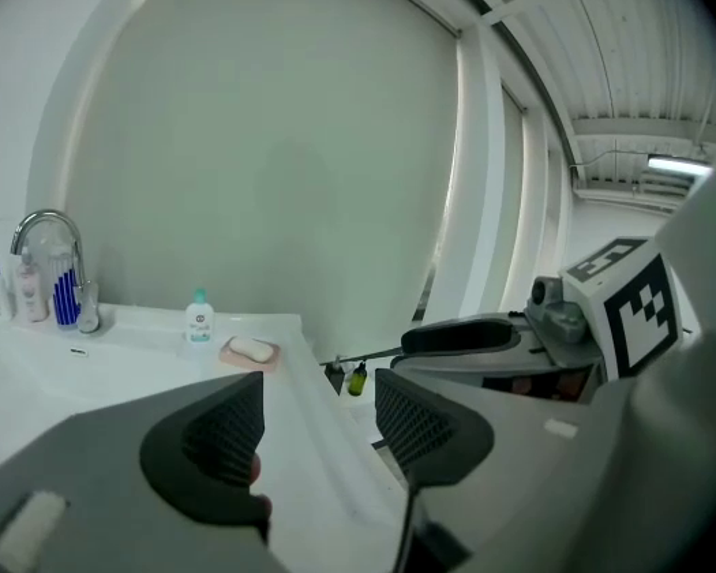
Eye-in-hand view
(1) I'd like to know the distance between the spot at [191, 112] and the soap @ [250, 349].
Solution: 66.9 cm
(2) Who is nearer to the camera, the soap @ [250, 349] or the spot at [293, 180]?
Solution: the soap @ [250, 349]
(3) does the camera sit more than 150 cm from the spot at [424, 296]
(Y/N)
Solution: N
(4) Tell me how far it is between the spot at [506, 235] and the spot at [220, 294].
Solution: 180.2 cm
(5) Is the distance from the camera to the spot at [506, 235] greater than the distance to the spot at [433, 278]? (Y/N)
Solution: Y
